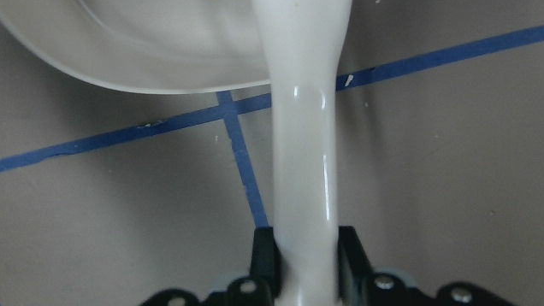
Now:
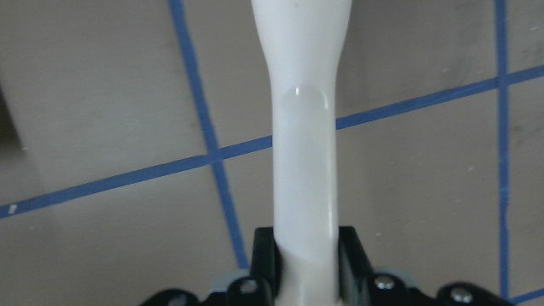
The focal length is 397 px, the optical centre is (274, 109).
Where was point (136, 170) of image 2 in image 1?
[499, 35]
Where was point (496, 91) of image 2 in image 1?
out of view
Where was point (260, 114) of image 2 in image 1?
out of view
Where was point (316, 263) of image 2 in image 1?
moved
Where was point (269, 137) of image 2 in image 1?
out of view
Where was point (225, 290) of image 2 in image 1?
on the gripper
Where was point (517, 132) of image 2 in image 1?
out of view
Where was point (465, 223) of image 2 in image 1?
out of view
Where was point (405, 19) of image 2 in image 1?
out of view
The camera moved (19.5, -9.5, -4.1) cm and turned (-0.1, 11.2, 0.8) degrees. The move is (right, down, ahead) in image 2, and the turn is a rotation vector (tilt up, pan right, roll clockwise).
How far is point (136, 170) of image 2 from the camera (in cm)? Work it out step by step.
Match in image 1: (499, 35)
Lens distortion: small
Corrected for the turn = (499, 35) rotated by (0.1, -11.2, -0.8) degrees = (405, 38)
Disparity in x = 405 - 136 = 269 px
Pixels from centre = 405 - 274 = 131 px
Depth = (focal length * move right - pixels from centre * move ahead) / disparity = (397 * 19.5 - 131 * (-4.1)) / 269 = (7741.5 - (-537.1)) / 269 = 8278.6 / 269 = 30.8 cm
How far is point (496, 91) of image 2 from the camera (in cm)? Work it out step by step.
Match in image 1: out of view, so can't triangulate
Depth by eye: about 33.3 cm
